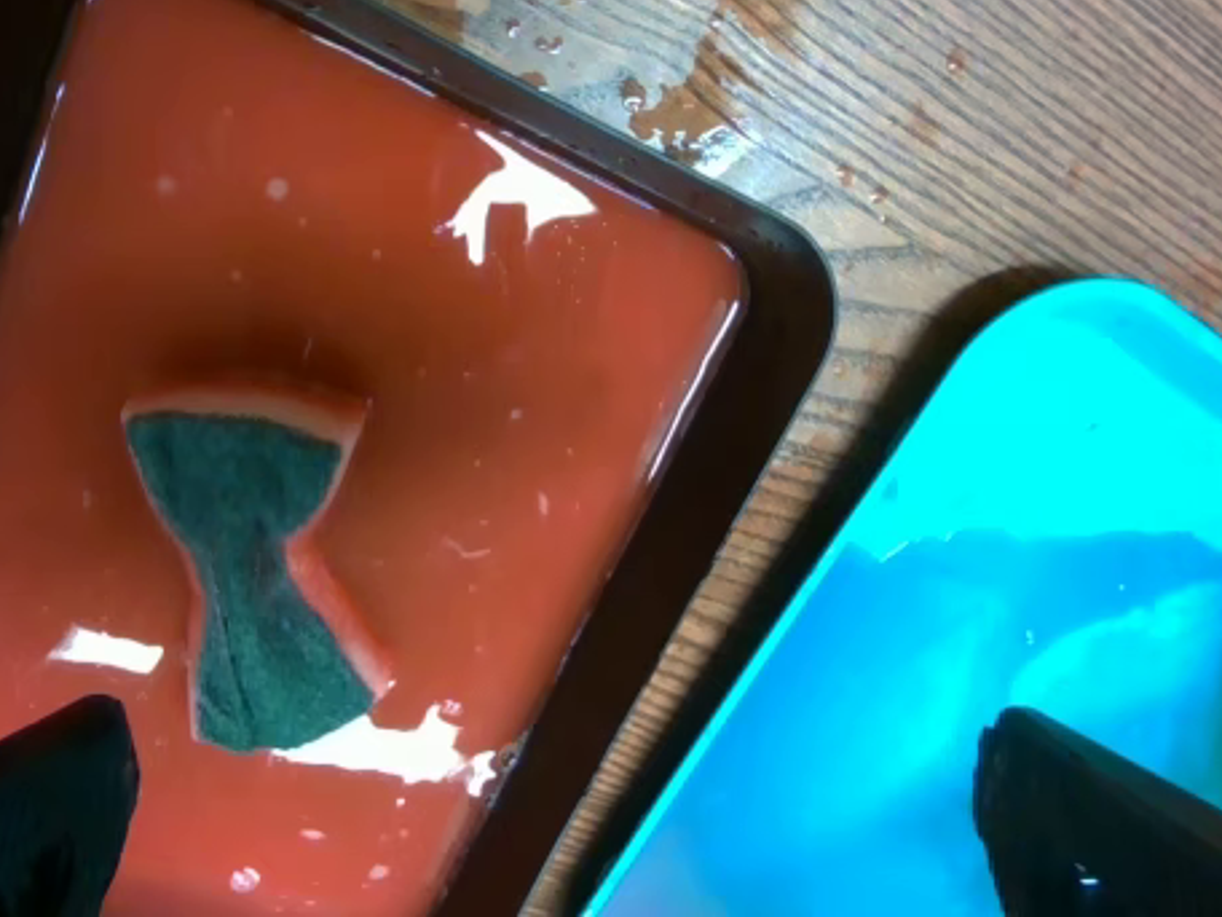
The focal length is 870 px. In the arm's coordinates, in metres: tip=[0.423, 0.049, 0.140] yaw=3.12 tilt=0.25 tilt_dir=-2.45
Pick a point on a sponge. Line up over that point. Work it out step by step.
Sponge: pixel (242, 451)
Where the gripper would land: (451, 411)
Gap right in the picture ≈ -0.048 m
Gap up in the picture ≈ 0.000 m
Picture right, in the arm's axes = (cos(yaw), sin(yaw)) = (cos(3.12), sin(3.12)) = (-1.000, 0.022)
Picture up, in the arm's axes = (-sin(yaw), cos(yaw)) = (-0.022, -1.000)
Move = gap right × picture right + gap up × picture up = -0.048 × (-1.000, 0.022) + 0.000 × (-0.022, -1.000) = (0.048, -0.001) m
New position = tip + move = (0.423, 0.049) + (0.048, -0.001) = (0.471, 0.048) m
Length of the move = √(0.048² + (-0.001)²) = 0.048 m
Lined up before moving (within 0.02 m)? 0.048 ≥ 0.02, so no
